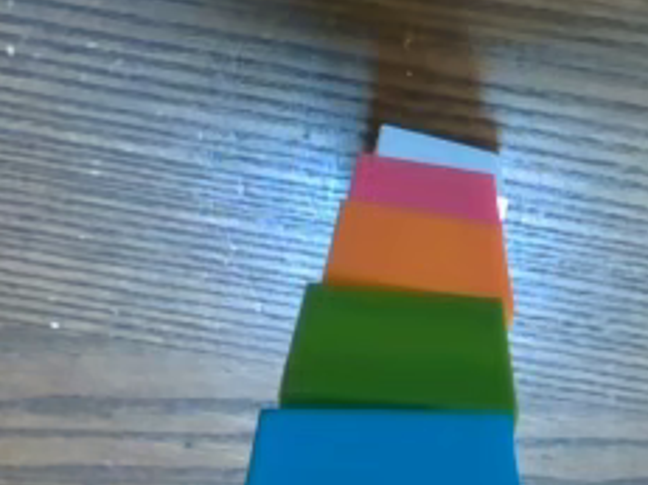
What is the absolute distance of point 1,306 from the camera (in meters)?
0.22

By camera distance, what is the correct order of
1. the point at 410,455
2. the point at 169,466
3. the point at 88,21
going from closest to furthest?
the point at 410,455 < the point at 88,21 < the point at 169,466

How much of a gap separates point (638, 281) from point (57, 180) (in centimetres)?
13.0

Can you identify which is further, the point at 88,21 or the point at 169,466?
the point at 169,466

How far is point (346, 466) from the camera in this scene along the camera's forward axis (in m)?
0.09

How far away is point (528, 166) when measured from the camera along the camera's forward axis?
19.3 cm

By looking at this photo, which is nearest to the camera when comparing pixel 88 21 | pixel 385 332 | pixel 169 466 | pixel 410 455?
pixel 410 455

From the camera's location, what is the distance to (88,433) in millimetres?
232

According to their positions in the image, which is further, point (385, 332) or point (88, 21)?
point (88, 21)

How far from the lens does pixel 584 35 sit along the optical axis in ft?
0.59

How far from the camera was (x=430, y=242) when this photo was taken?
132 millimetres

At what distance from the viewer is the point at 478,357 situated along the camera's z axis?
10.5 centimetres

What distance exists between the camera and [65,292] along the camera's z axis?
0.22m

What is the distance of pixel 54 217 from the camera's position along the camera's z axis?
20.9cm

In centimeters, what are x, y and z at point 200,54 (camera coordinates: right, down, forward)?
(-2.5, -3.8, 19.0)

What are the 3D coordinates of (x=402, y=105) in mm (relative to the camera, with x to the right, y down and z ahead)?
(16, -28, 190)

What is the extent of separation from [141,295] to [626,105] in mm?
115

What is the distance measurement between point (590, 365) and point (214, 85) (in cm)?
10.6

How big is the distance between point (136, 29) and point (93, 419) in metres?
0.10

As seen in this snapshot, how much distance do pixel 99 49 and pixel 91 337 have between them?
0.07 meters

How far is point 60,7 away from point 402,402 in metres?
0.13

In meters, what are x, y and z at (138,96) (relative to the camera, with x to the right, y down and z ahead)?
(-0.038, -0.030, 0.195)

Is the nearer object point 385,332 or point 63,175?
point 385,332
